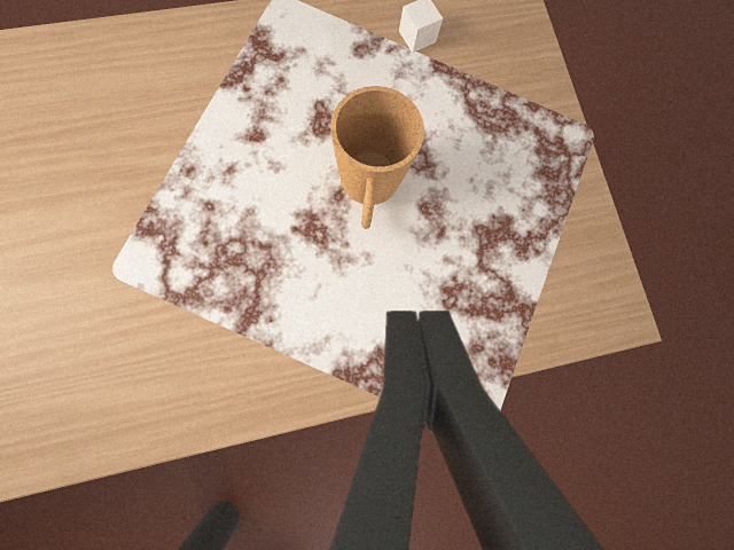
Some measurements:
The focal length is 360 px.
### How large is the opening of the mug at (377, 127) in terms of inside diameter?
around 8.0 centimetres

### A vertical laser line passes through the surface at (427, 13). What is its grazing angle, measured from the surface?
around 90°

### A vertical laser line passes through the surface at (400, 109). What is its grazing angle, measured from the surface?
around 4°

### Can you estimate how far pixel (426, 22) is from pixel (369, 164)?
around 19.2 centimetres

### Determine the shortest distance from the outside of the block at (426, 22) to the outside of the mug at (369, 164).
around 14.9 centimetres

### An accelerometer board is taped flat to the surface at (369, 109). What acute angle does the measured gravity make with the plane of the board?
around 4°

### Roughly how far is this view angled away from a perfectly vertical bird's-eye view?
around 11°

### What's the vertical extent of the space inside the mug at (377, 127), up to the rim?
around 10.3 centimetres

